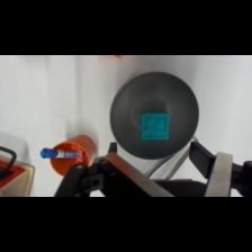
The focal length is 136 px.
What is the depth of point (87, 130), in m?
0.34
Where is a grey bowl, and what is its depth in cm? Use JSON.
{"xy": [125, 101], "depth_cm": 30.1}
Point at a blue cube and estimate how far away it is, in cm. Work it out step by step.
Pixel: (153, 126)
Endpoints: (141, 126), (168, 126)
Size in pixels = 168 - 141 = 27 px
Actual size: about 5.5 cm
Distance = focal length * actual size / size in pixels = 136 * 5.5 / 27 = 27.7 cm
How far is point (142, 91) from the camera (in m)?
0.30
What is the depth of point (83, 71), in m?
0.30
